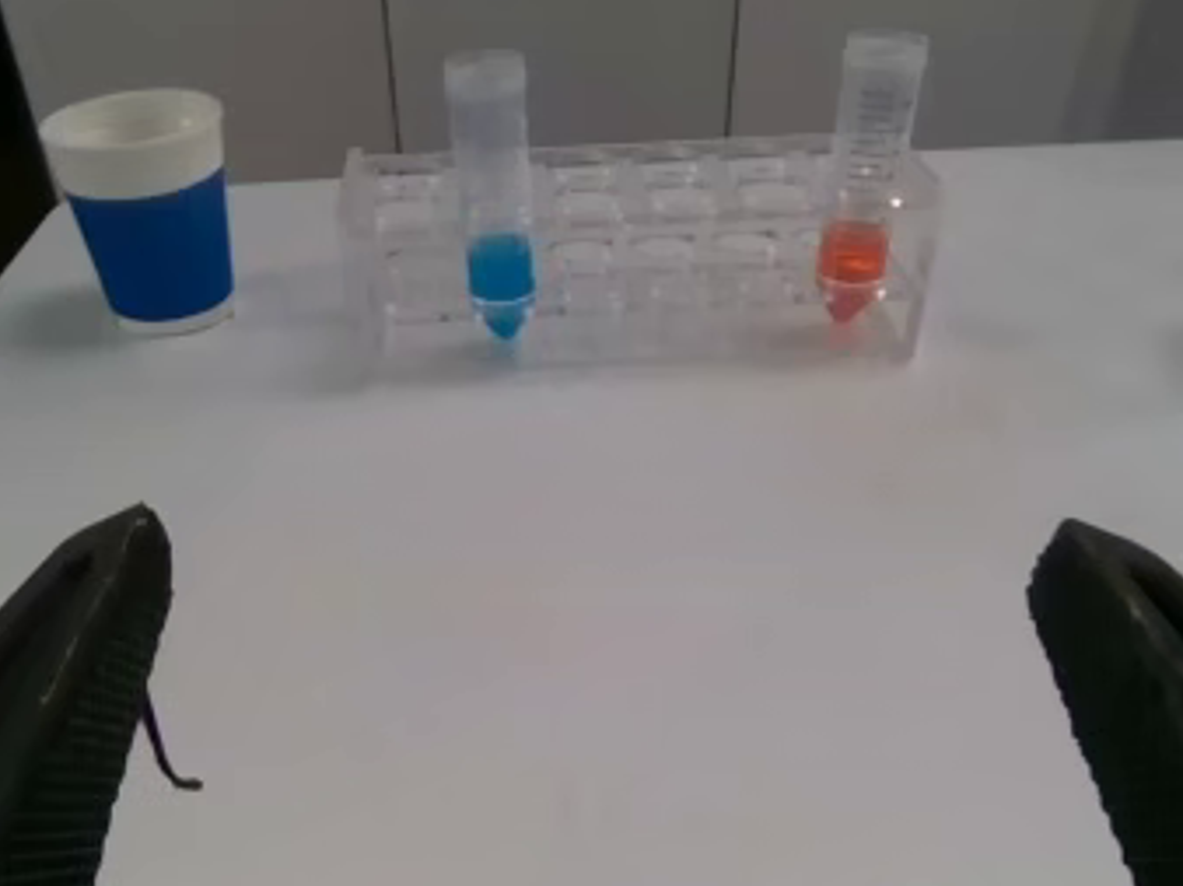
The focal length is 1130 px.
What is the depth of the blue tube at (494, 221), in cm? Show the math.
True size: about 11.3 cm
Edge pixels: (483, 50), (502, 344)
Apparent size = sqrt((502 - 483)^2 + (344 - 50)^2) = 295 px
Depth = focal length * true size / apparent size = 1130 * 11.3 / 295 = 43.3 cm
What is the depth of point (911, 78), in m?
0.42
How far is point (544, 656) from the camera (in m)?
0.35
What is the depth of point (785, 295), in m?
0.47
